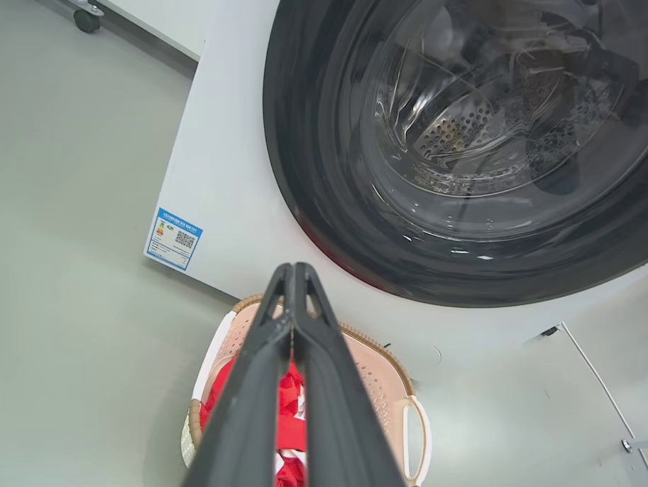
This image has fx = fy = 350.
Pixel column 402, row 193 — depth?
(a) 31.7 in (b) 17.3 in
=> (b) 17.3 in
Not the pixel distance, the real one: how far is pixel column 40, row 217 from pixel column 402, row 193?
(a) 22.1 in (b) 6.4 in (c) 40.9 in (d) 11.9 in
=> (a) 22.1 in
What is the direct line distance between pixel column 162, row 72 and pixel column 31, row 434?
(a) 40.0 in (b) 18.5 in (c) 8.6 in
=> (a) 40.0 in
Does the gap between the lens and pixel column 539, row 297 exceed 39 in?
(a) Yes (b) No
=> (b) No
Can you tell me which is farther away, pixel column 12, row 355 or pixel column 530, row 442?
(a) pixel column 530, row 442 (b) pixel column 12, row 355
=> (a) pixel column 530, row 442
